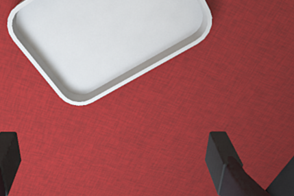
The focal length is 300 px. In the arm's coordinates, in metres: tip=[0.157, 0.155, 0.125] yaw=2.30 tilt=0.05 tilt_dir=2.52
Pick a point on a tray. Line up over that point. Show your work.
Tray: at (112, 16)
Where the gripper would land: (105, 20)
Offset right in the picture ≈ 0.009 m
Offset up in the picture ≈ 0.005 m
Picture right, in the arm's axes = (cos(yaw), sin(yaw)) = (cos(2.30), sin(2.30)) = (-0.666, 0.746)
Picture up, in the arm's axes = (-sin(yaw), cos(yaw)) = (-0.746, -0.666)
Move = offset right · picture right + offset up · picture up = 0.009 · (-0.666, 0.746) + 0.005 · (-0.746, -0.666) = (-0.010, 0.003) m
Goal = tip + move = (0.157, 0.155) + (-0.010, 0.003) = (0.147, 0.158) m
Length of the move = √((-0.010)² + 0.003²) = 0.010 m
Already lined up (within 0.02 m)? 0.010 < 0.02, so yes
